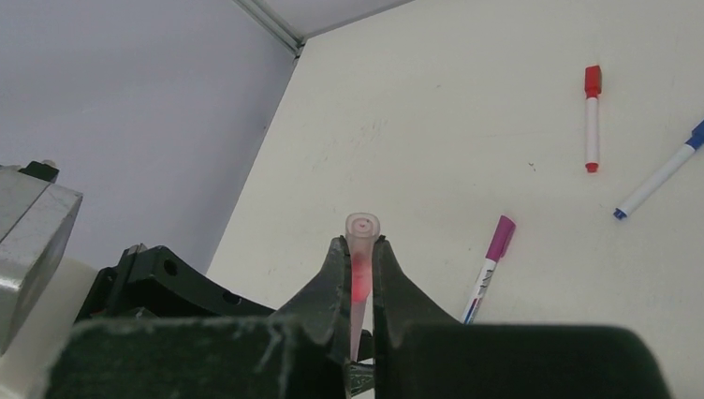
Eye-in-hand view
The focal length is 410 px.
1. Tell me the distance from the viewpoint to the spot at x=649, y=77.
about 334 mm
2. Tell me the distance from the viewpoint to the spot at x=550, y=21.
about 428 mm
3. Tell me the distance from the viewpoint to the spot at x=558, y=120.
about 371 mm
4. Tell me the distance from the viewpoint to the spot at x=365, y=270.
about 112 mm
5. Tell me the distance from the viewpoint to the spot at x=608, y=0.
about 392 mm
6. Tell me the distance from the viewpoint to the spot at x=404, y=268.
about 412 mm
